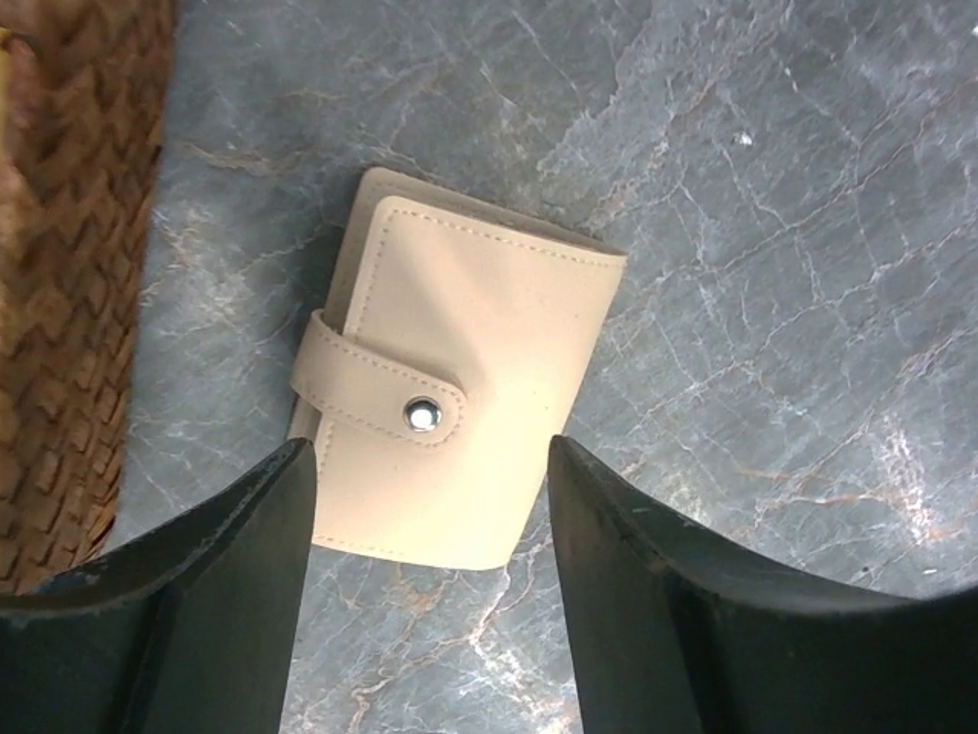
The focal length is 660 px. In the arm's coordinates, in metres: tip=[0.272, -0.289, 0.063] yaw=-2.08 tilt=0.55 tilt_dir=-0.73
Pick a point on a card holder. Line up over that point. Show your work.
Card holder: at (448, 343)
Going straight down, the gripper lands at: (419, 414)
Offset right in the picture ≈ 0.008 m
Offset up in the picture ≈ 0.017 m
Picture right, in the arm's axes = (cos(yaw), sin(yaw)) = (cos(-2.08), sin(-2.08)) = (-0.487, -0.873)
Picture up, in the arm's axes = (-sin(yaw), cos(yaw)) = (0.873, -0.487)
Move = offset right · picture right + offset up · picture up = 0.008 · (-0.487, -0.873) + 0.017 · (0.873, -0.487) = (0.011, -0.015) m
Target = tip + move = (0.272, -0.289) + (0.011, -0.015) = (0.283, -0.304) m
Distance to move = √(0.011² + (-0.015)²) = 0.019 m
Lined up already (within 0.02 m)? 0.019 < 0.02, so yes
